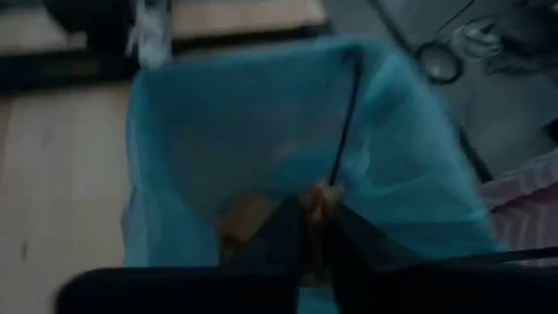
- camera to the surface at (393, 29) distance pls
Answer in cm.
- about 175.7 cm
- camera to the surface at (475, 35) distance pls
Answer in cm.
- about 176.6 cm
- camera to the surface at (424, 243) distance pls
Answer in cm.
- about 19.2 cm
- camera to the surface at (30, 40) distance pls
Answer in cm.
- about 47.7 cm
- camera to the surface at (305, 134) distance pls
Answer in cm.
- about 28.1 cm
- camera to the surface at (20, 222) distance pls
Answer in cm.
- about 35.0 cm
